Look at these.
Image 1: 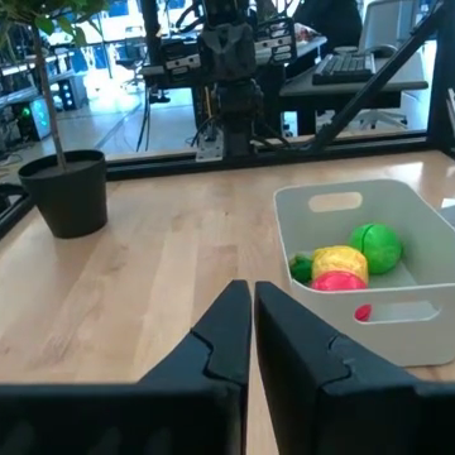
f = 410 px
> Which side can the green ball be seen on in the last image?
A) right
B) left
A) right
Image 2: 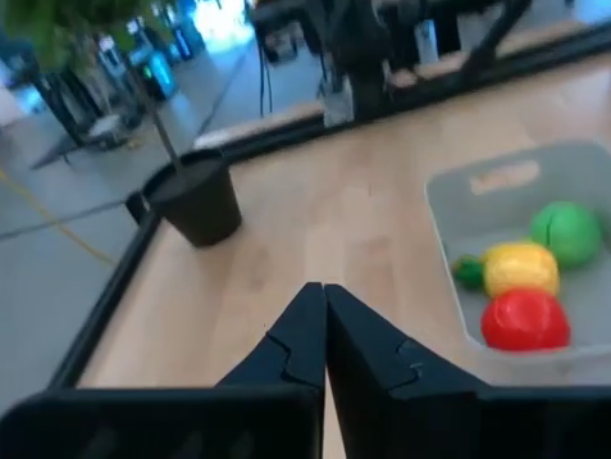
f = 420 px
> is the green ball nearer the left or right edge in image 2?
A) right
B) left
A) right
